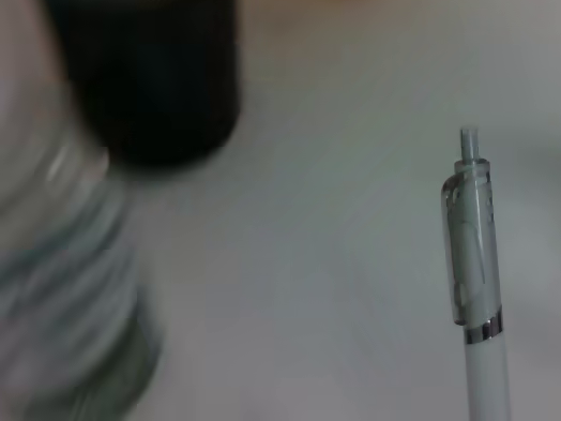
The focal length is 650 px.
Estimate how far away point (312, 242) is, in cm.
29.7
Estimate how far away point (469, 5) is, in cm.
37.9
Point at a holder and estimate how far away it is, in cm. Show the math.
Pixel: (150, 35)
Edge pixels: (58, 37), (236, 37)
Span in pixels = 236 − 58 = 178 px
Physical span ≈ 7.1 cm
Depth = focal length × physical span ÷ span in pixels = 650 × 7.1 ÷ 178 = 25.9 cm
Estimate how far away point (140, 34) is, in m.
0.24
